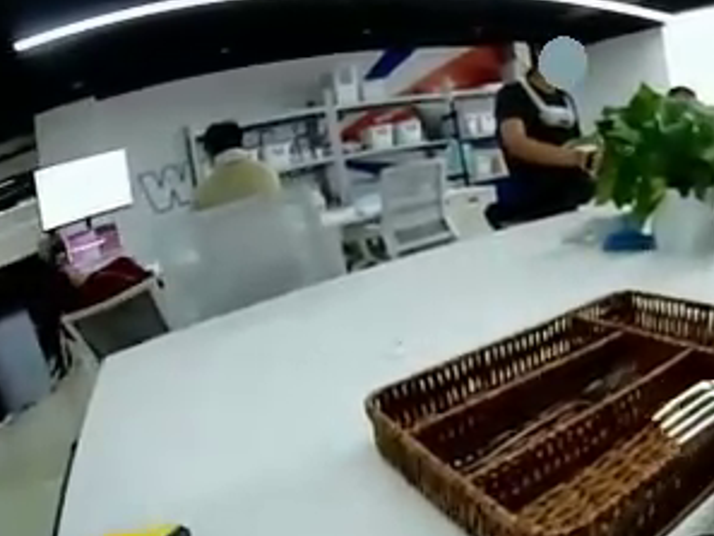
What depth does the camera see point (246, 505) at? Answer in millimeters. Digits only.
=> 369
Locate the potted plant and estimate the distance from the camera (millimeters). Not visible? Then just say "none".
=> (676, 159), 748 millimetres
